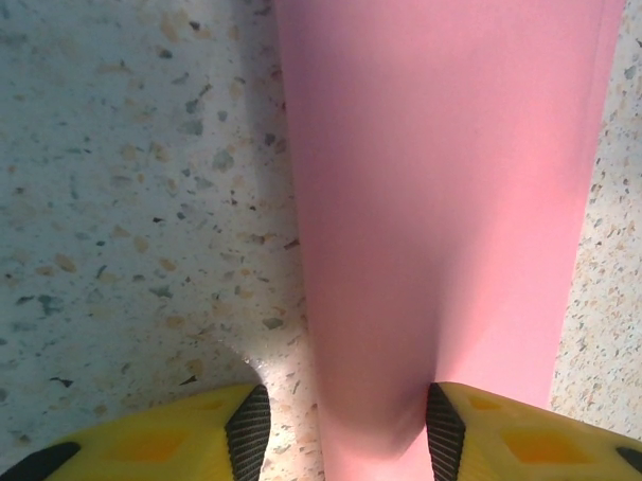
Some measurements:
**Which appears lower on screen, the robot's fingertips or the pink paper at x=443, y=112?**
the robot's fingertips

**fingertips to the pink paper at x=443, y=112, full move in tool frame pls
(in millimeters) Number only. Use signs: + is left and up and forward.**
(-20, +59, +22)

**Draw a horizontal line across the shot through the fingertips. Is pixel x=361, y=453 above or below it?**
below

